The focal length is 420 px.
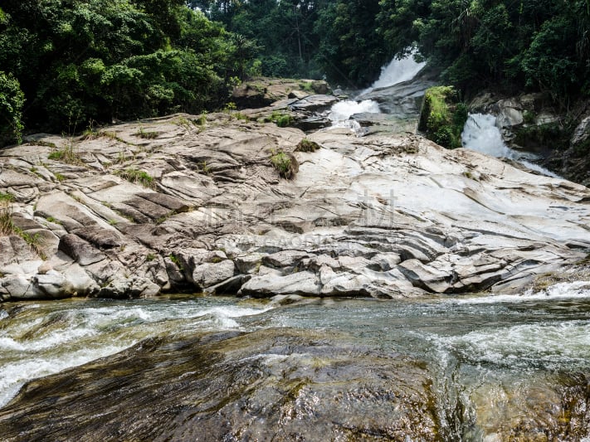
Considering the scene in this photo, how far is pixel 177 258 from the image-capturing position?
34.7ft

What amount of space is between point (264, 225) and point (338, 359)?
331 inches

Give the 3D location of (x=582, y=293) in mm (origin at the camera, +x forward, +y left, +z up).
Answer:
(7049, -4898, -1245)

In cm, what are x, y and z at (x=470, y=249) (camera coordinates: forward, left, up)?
(947, -400, -65)

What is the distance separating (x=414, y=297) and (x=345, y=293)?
1345 mm

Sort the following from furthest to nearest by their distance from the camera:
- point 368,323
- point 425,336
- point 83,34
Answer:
point 83,34 → point 368,323 → point 425,336

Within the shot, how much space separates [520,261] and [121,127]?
15.0 meters

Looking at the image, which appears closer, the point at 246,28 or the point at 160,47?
the point at 160,47

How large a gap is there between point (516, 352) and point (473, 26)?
26499 mm

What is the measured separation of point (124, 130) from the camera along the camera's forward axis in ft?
53.6

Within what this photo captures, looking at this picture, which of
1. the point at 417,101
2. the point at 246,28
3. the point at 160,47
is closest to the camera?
the point at 160,47

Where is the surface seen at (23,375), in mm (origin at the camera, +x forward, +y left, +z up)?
(4779, 3098, -1763)

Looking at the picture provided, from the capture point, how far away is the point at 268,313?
7.07m

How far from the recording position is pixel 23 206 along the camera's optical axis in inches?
442

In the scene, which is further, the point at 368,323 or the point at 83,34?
the point at 83,34

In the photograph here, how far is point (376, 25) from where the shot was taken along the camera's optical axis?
36.7 meters

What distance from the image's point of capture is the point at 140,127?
1660 cm

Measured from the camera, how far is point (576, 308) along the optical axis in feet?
19.5

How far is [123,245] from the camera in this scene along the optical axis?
10603 millimetres

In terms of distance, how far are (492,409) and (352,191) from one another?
10.7 metres

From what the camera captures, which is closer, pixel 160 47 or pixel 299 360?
pixel 299 360

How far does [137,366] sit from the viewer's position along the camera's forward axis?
4.37 m

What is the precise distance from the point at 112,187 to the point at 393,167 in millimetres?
9757
